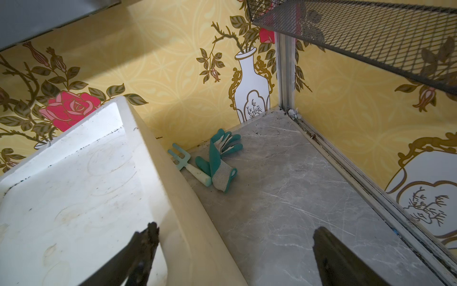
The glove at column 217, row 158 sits 34 cm from the gripper's fingertips.
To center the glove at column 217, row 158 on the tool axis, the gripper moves 4 cm left and 14 cm down.
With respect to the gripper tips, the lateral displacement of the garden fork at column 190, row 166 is 12 cm left.
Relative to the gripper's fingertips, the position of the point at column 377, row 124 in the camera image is higher.
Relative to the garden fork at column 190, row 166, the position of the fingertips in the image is lower.
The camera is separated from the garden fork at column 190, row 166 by 47 cm.
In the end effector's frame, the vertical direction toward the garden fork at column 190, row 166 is down.
